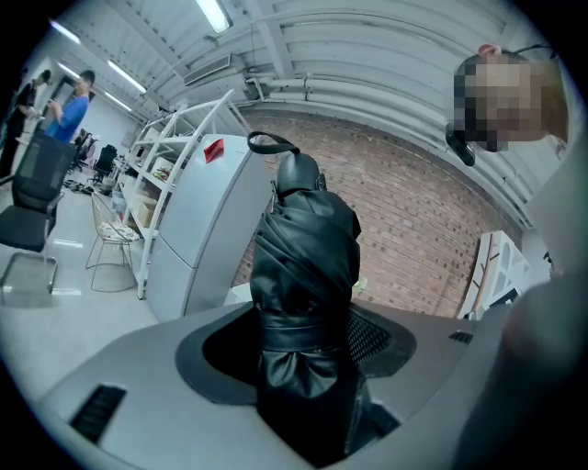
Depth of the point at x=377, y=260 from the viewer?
approximately 101.1 cm
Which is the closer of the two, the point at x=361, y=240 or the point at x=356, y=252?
the point at x=356, y=252
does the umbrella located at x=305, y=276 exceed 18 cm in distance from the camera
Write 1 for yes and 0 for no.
0
